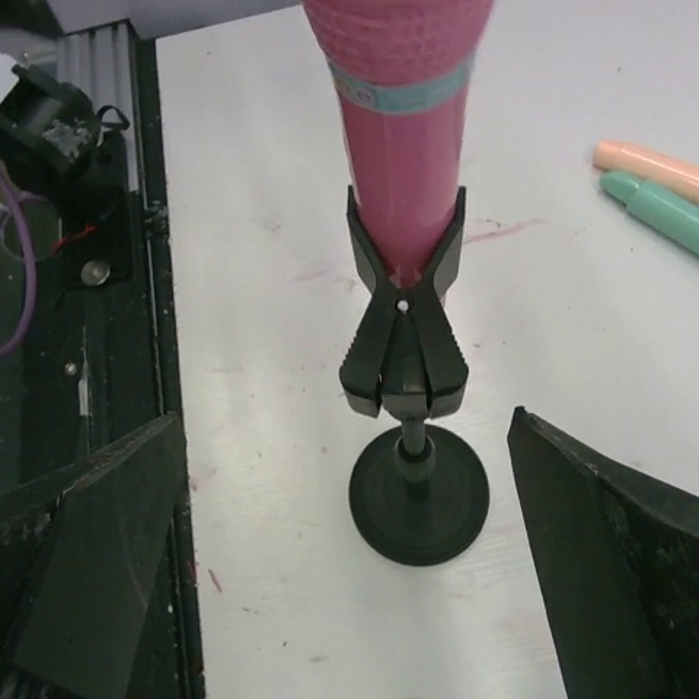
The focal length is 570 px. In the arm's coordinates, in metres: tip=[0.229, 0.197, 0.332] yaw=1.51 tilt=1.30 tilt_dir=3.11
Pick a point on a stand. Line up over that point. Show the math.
Stand: pixel (444, 484)
Going straight down, the gripper lands at: (400, 549)
Error right in the image ≈ 0.035 m
Error up in the image ≈ 0.047 m
Image right, in the arm's axes = (cos(yaw), sin(yaw)) = (cos(1.51), sin(1.51)) = (0.061, 0.998)
Image up, in the arm's axes = (-sin(yaw), cos(yaw)) = (-0.998, 0.061)
Move = error right × image right + error up × image up = 0.035 × (0.061, 0.998) + 0.047 × (-0.998, 0.061) = (-0.045, 0.038) m
Target = tip + move = (0.229, 0.197) + (-0.045, 0.038) = (0.184, 0.235) m
Distance to move = √((-0.045)² + 0.038²) = 0.059 m
Lined up before moving (within 0.02 m)? 0.059 ≥ 0.02, so no
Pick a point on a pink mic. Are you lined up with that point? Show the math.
Pink mic: pixel (399, 54)
Going straight down, the gripper lands at: (400, 549)
Error right in the image ≈ 0.018 m
Error up in the image ≈ 0.062 m
Image right, in the arm's axes = (cos(yaw), sin(yaw)) = (cos(1.51), sin(1.51)) = (0.061, 0.998)
Image up, in the arm's axes = (-sin(yaw), cos(yaw)) = (-0.998, 0.061)
Move = error right × image right + error up × image up = 0.018 × (0.061, 0.998) + 0.062 × (-0.998, 0.061) = (-0.061, 0.022) m
Target = tip + move = (0.229, 0.197) + (-0.061, 0.022) = (0.168, 0.219) m
Distance to move = √((-0.061)² + 0.022²) = 0.065 m
Lined up (within 0.02 m)? 0.065 ≥ 0.02, so no
